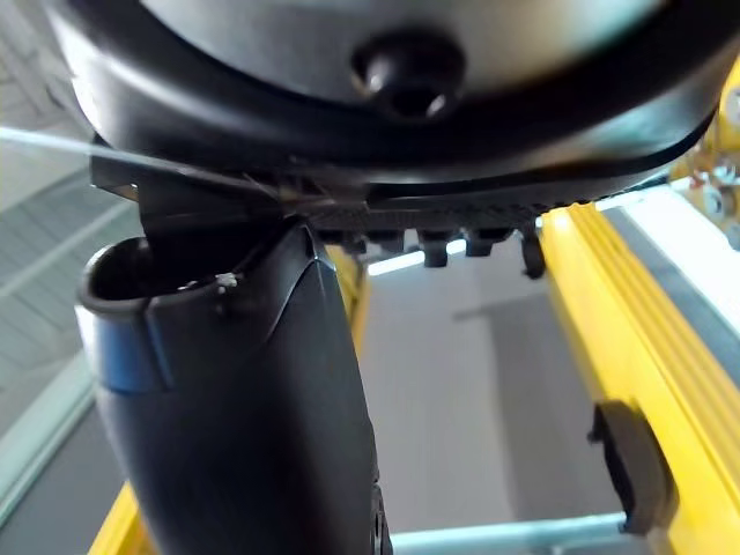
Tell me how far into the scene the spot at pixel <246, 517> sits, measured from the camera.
Around 63 mm

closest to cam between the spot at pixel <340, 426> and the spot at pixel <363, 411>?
The spot at pixel <340, 426>

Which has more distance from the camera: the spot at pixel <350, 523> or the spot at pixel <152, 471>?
The spot at pixel <350, 523>

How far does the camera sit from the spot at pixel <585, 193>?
Around 70 mm

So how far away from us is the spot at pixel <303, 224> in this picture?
Around 74 mm

